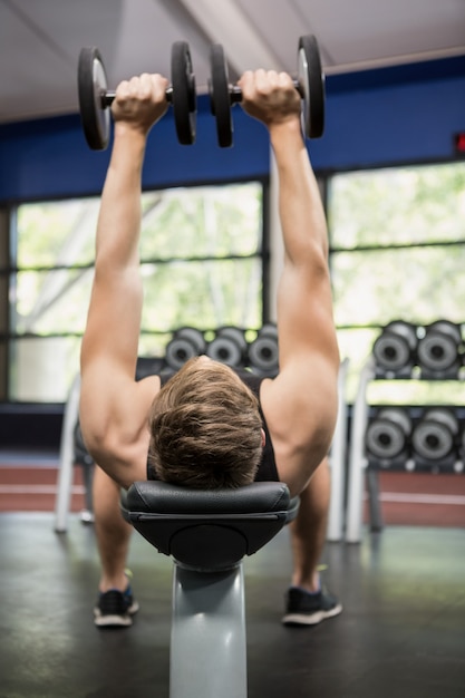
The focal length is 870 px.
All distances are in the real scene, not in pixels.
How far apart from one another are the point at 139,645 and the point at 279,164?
1.15 metres

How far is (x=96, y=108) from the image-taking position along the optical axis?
183 cm

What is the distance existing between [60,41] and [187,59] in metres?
5.03

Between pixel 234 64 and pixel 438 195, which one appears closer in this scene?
pixel 234 64

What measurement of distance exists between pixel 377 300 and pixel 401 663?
651cm

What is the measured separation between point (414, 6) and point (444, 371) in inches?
119

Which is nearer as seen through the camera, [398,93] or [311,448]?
[311,448]

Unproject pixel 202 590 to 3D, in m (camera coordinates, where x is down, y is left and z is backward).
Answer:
(0.40, 0.05, -1.42)

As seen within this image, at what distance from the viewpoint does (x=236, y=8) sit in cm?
578

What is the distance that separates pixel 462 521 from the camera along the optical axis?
4.11 m

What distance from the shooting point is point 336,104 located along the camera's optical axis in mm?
6891

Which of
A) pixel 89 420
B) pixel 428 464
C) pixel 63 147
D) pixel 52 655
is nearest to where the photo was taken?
pixel 89 420

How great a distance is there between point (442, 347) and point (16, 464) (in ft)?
12.6

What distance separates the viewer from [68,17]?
600cm

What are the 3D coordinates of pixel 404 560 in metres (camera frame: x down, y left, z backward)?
(0.74, -0.60, -3.03)

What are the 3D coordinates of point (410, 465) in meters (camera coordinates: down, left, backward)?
(0.50, -0.76, -3.71)

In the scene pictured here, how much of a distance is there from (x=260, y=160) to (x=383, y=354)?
373cm

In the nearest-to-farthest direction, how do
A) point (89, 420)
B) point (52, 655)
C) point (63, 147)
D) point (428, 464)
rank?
point (89, 420) → point (52, 655) → point (428, 464) → point (63, 147)

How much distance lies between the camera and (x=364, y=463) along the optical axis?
3584mm

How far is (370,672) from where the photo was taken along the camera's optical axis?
5.90ft

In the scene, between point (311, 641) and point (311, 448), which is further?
point (311, 641)

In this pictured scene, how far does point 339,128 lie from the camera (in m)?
6.88

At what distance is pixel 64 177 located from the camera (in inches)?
307
